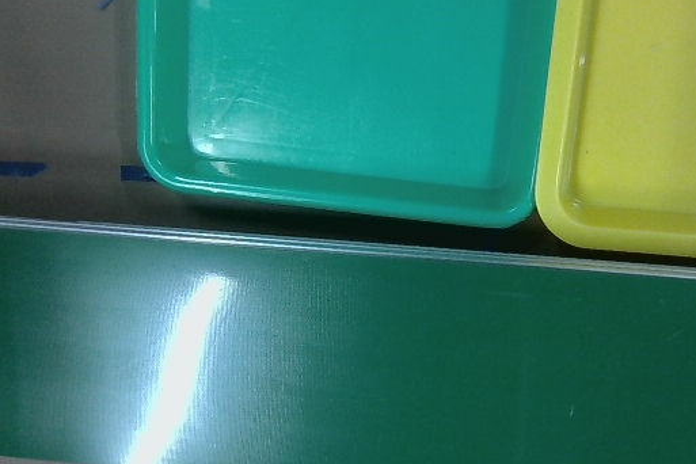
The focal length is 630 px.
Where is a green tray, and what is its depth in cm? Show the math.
Pixel: (341, 65)
Opposite edges: (139, 86), (546, 86)
Size in the image = 546 - 139 = 407 px
Actual size: about 24.6 cm
Distance from the camera = focal length * actual size / size in the image = 630 * 24.6 / 407 = 38.1 cm
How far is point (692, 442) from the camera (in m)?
0.374
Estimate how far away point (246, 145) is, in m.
0.409
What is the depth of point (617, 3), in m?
0.379
